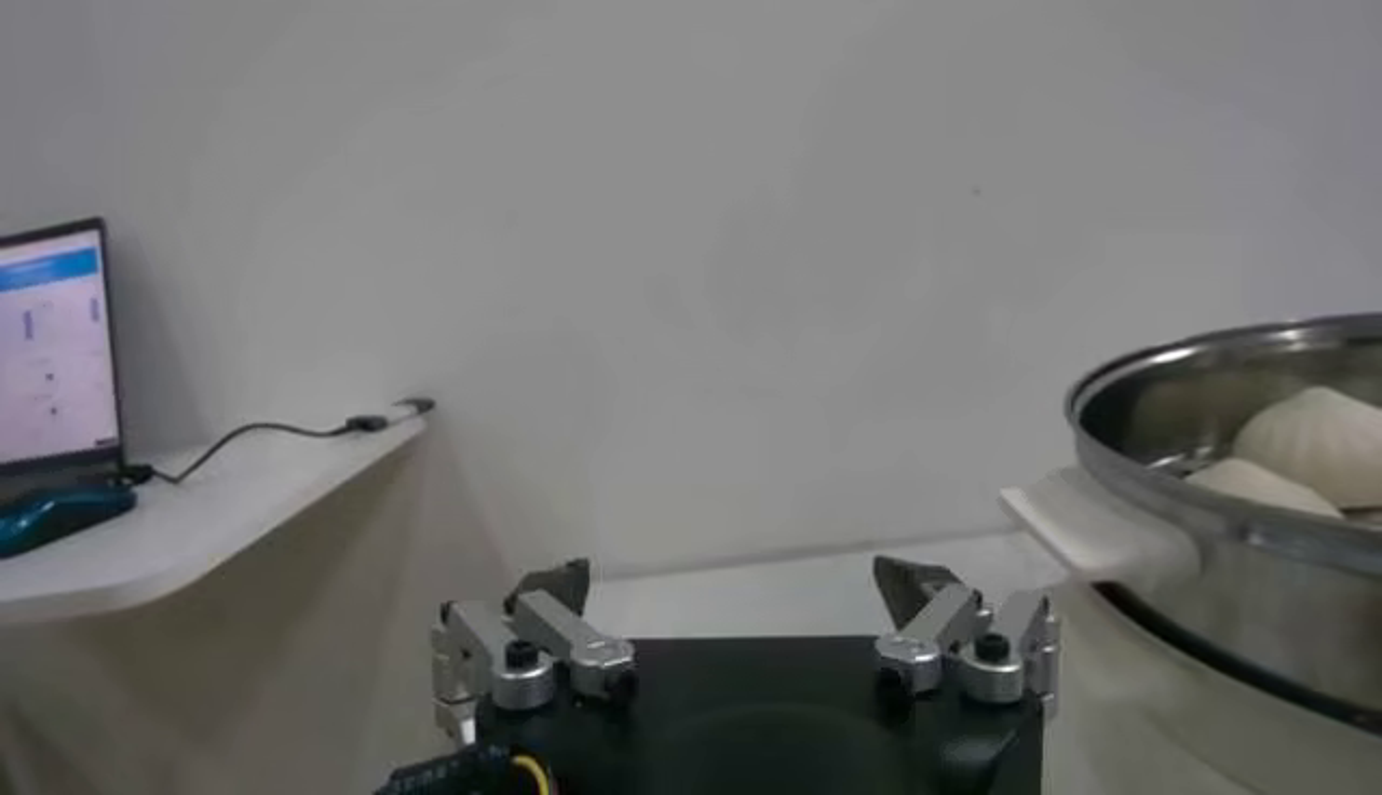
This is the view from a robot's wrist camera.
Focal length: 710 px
Physically, the handle is about 0.075 m in length.
